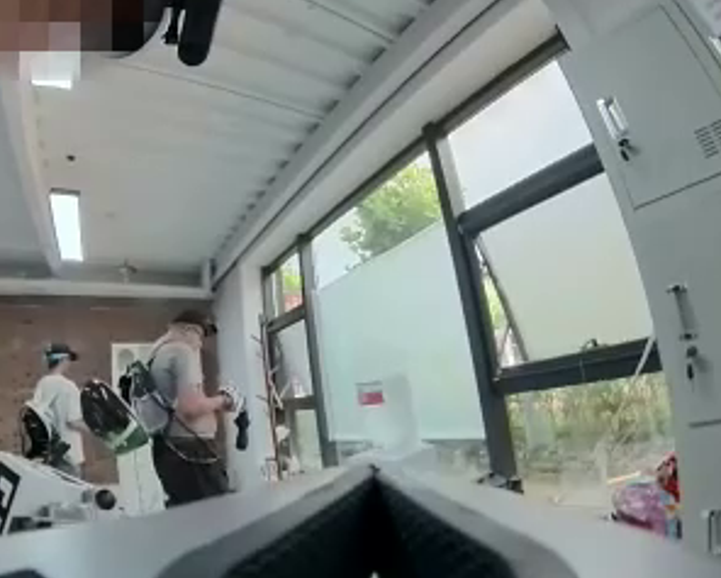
Any idea how far the spot at pixel (563, 352) is from the spot at pixel (636, 10)? Answer in cm. No need to be exact. Number only.
=> 139
Compare the depth of the spot at pixel (130, 198) and the spot at pixel (636, 10). Which is farther?
=> spot at pixel (130, 198)
Work out how far the spot at pixel (563, 352) is from the camera's viewpoint. Answer in cm. No need to be exact. Number only.
=> 156
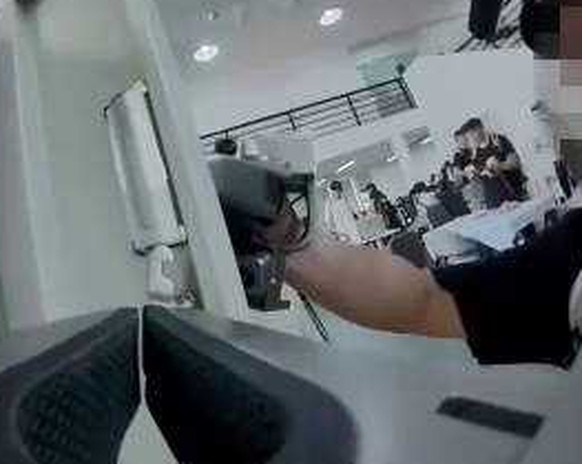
Any idea how far the spot at pixel (295, 175) is from the spot at pixel (257, 299)? Answer in cm. No need to be exact. Number only.
=> 10
Compare the depth of the spot at pixel (279, 96) and the spot at pixel (14, 1). Which is farther?
=> spot at pixel (279, 96)
Work out how far the spot at pixel (257, 299) is from the camera's viewpoint. Answer in cm. No need to be exact. Number only.
=> 26
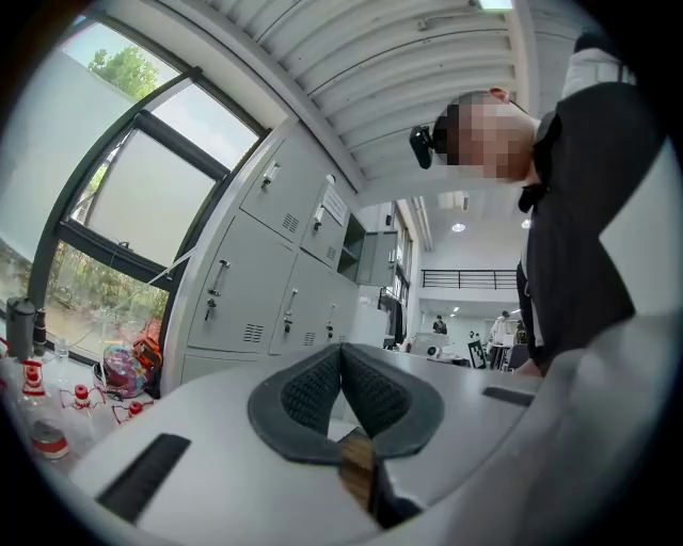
Any idea how far the spot at pixel (231, 330) is from the spot at pixel (249, 223)? Answer in cm. No need to be exact. Number only.
=> 36
Compare the depth of the spot at pixel (388, 249) and the spot at pixel (387, 162). Which is farther?
=> spot at pixel (387, 162)
Work out how far the spot at pixel (240, 166) is from the camera's viewpoint. Answer in cm. No need to be exact. Number only.
=> 102
